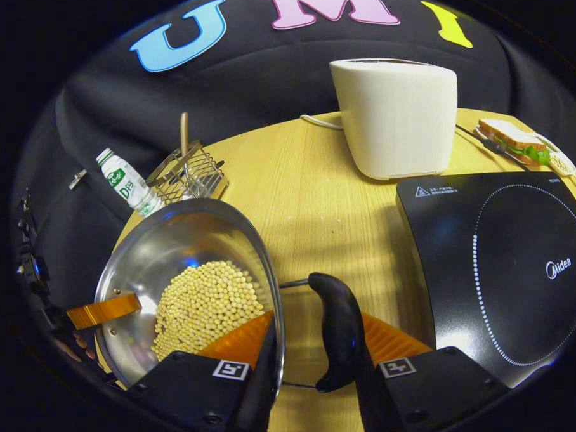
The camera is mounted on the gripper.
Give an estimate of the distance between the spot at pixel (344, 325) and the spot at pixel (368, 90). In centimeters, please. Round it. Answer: Close to 21 cm.
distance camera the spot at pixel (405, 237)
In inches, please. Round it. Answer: It's roughly 7 in from the lens.
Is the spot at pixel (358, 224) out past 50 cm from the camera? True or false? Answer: false
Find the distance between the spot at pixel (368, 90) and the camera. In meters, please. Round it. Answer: Its depth is about 0.14 m.
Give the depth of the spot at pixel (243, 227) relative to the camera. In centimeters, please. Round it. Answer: Roughly 15 cm from the viewpoint.
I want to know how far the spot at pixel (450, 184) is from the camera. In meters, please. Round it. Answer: Estimated at 0.14 m.
